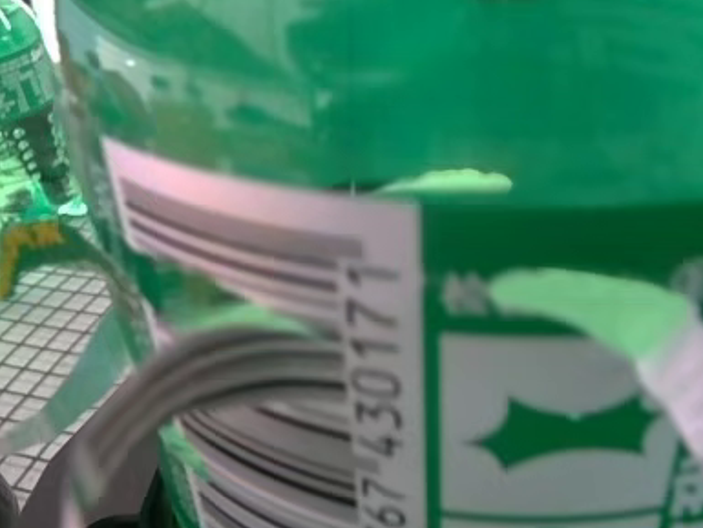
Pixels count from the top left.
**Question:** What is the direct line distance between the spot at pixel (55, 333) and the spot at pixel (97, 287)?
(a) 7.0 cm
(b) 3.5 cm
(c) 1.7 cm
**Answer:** (b)

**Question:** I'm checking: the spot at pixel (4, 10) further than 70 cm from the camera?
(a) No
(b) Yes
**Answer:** (a)

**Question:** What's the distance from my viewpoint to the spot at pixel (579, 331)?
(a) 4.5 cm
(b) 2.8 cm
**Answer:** (a)

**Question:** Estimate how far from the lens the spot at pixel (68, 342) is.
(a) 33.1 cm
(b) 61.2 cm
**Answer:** (a)

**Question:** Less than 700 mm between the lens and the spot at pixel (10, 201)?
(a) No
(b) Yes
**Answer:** (b)

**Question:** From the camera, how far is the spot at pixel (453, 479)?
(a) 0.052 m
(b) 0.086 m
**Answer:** (a)

